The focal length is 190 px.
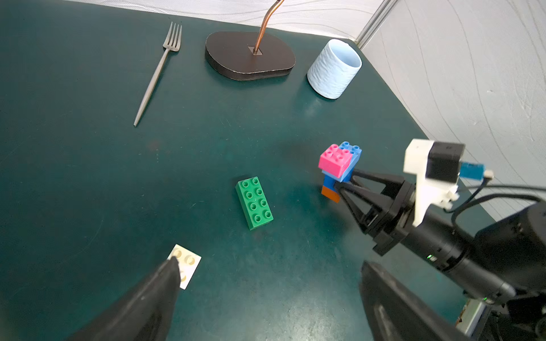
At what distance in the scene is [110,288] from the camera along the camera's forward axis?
0.188 m

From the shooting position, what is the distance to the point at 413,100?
61.2 cm

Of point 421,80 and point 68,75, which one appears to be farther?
point 421,80

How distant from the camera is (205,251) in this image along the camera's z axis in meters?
0.232

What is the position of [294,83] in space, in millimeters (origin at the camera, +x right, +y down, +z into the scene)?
(54, -180, 445)

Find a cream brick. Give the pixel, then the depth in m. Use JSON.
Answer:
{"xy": [187, 264], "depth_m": 0.201}

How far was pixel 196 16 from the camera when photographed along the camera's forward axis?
42.3cm

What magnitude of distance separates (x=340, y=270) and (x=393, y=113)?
0.479 m

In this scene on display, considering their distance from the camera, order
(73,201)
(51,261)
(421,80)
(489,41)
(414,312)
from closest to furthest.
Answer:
(414,312)
(51,261)
(73,201)
(489,41)
(421,80)

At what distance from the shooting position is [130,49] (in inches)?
12.51

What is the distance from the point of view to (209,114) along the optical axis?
32.1cm

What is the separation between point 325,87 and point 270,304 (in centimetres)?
40.4

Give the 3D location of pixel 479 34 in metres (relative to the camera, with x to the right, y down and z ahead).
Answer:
(0.513, -0.304, 0.469)

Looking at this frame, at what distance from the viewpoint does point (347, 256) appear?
0.989 feet

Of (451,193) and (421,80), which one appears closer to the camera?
(451,193)

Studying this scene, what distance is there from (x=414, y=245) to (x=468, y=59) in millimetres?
551

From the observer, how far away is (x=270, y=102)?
0.388 metres

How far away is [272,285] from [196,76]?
1.112 ft
